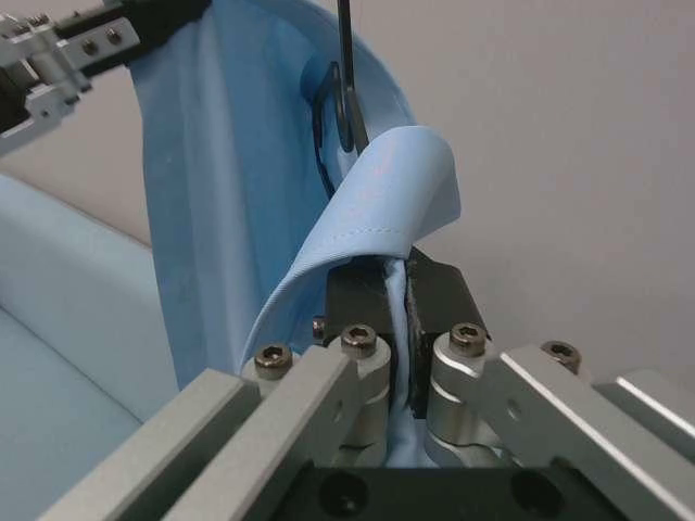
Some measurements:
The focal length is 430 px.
the collar at (391, 195) z distance from camera: 0.168 metres
camera depth of the point at (317, 245): 0.163 metres
the point at (357, 204) camera distance: 0.168 metres
